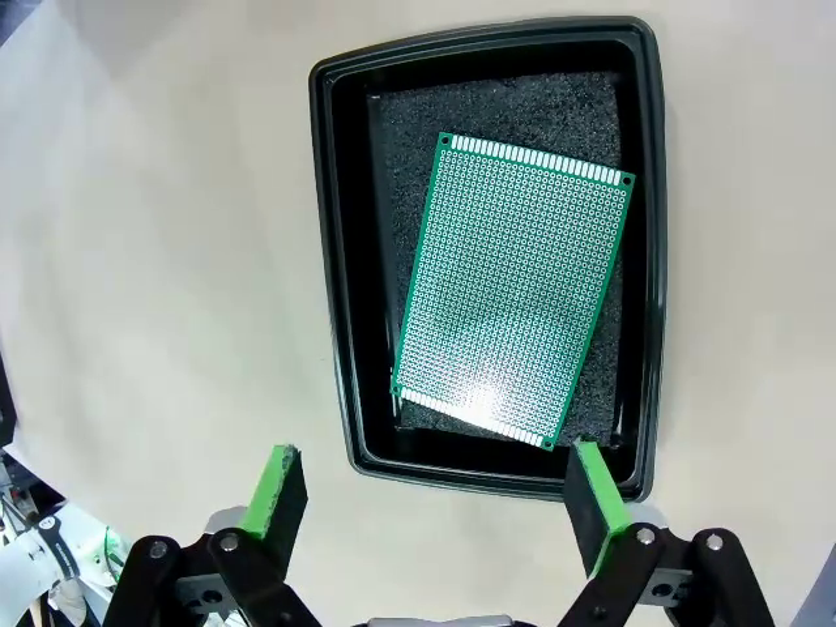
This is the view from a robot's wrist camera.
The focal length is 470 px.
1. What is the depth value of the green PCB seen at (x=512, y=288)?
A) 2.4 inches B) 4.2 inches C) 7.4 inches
C)
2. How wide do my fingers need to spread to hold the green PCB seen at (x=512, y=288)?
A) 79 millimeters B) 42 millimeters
A)
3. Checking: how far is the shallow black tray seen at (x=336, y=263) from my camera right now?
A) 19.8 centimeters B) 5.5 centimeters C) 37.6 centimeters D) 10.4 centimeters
A)
